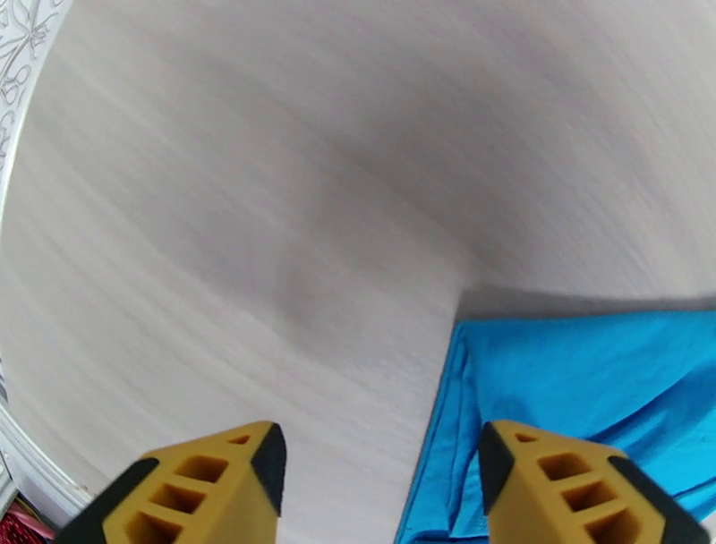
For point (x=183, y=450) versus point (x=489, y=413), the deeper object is point (x=489, y=413).
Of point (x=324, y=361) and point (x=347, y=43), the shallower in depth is point (x=347, y=43).
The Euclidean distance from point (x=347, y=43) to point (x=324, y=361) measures 9.9 cm.
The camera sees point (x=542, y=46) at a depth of 8.8 cm.
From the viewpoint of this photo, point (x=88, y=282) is 11.6 cm away.
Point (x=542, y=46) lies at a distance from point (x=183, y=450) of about 14.3 cm.
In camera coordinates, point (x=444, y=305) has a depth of 11.4 cm.
